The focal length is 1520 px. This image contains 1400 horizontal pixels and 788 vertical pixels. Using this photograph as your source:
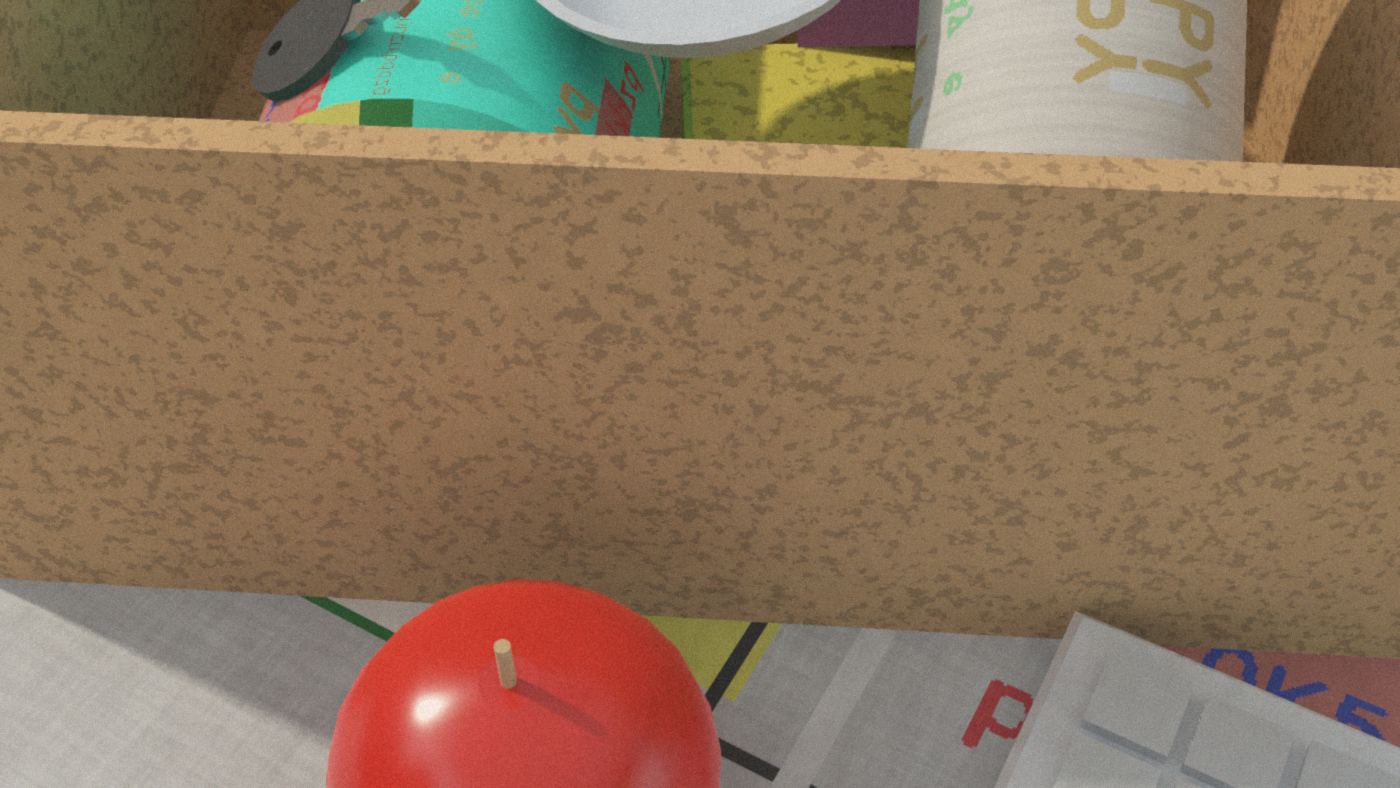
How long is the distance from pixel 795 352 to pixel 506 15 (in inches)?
4.13

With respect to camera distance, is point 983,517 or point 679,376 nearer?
point 679,376

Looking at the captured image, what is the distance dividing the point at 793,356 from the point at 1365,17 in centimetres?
17.2

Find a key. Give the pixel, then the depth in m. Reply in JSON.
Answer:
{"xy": [316, 41], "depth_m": 0.300}

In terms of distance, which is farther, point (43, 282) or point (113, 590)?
point (113, 590)

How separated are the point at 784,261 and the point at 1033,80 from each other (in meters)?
0.076

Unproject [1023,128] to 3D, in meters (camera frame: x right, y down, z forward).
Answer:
(0.060, -0.049, 0.281)

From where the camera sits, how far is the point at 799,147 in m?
0.229

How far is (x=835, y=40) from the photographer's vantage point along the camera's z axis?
0.369 m

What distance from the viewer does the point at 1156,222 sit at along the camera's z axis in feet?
0.743

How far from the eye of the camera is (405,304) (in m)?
0.251

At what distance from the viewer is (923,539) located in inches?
11.40

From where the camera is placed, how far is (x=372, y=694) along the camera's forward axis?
0.243 metres

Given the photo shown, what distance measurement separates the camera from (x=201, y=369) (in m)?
0.267

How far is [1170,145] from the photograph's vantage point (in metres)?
0.278

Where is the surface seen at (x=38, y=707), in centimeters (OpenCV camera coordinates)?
(-13.1, 6.2, 30.3)

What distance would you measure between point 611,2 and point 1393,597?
197 millimetres

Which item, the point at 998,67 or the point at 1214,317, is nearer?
the point at 1214,317
